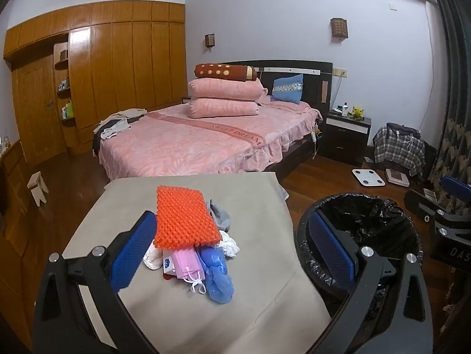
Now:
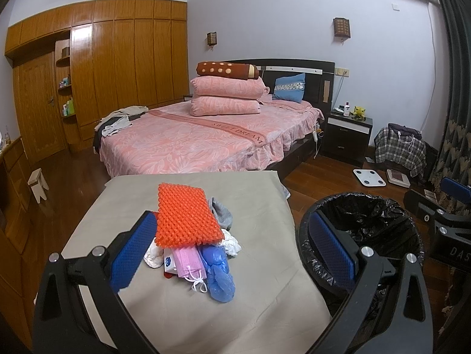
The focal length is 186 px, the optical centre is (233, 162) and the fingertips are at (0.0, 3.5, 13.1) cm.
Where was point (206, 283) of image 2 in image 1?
[205, 284]
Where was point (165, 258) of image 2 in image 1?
[164, 260]
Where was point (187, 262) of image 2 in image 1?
[186, 263]
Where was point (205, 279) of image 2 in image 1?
[203, 281]
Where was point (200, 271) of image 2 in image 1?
[199, 272]
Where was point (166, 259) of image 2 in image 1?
[165, 260]
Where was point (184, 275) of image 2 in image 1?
[183, 276]
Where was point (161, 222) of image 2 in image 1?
[160, 224]
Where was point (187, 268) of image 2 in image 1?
[186, 269]
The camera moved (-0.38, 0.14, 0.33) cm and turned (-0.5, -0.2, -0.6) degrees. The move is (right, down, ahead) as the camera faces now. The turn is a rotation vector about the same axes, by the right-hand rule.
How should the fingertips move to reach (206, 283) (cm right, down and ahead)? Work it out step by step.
In image 1: (205, 284)
Lens distortion: too large to triangulate
Depth ≈ 25.2 cm
Right of the camera ≈ -4.4 cm
Down from the camera ≈ 19.5 cm
From the fingertips = (right, down, depth) - fingertips = (-4.4, 19.5, 25.2) - (0.0, 3.5, 13.1) = (-4.4, 16.0, 12.1) cm
Would closing now pinch that exact spot? no
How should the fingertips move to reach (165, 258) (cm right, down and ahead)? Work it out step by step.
In image 1: (164, 260)
Lens distortion: too large to triangulate
Depth ≈ 27.0 cm
Right of the camera ≈ -11.5 cm
Down from the camera ≈ 16.3 cm
From the fingertips = (right, down, depth) - fingertips = (-11.5, 16.3, 27.0) - (0.0, 3.5, 13.1) = (-11.5, 12.8, 13.9) cm
Would closing now pinch that exact spot? no
